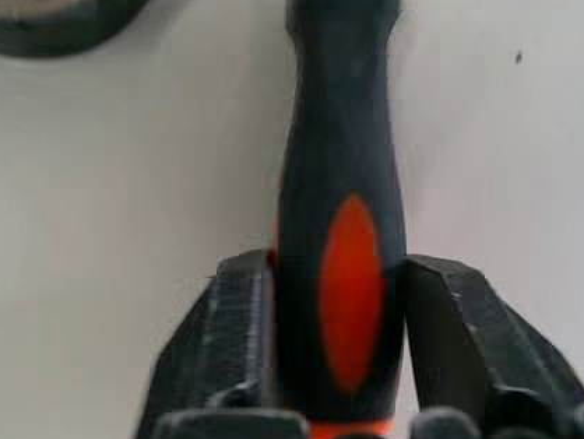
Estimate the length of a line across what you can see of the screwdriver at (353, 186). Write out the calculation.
Actual size ≈ 2.1 cm
Opposite edges: (281, 186), (398, 186)
Size in pixels = 398 − 281 = 117 px
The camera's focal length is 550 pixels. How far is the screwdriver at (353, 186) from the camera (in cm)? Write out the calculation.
Depth = focal length × actual size ÷ size in pixels = 550 × 2.1 ÷ 117 = 9.9 cm
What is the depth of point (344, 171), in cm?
9.3
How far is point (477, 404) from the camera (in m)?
0.07
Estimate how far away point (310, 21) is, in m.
0.10
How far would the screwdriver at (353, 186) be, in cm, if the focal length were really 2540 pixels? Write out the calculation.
Depth = focal length × actual size ÷ size in pixels = 2540 × 2.1 ÷ 117 = 45.6 cm
